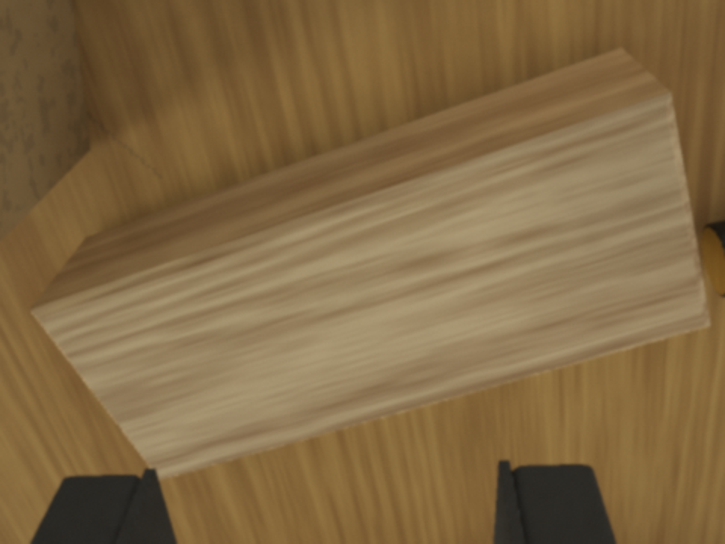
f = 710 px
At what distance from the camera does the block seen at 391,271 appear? about 111mm
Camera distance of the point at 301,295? about 114mm
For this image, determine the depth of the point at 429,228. about 107mm
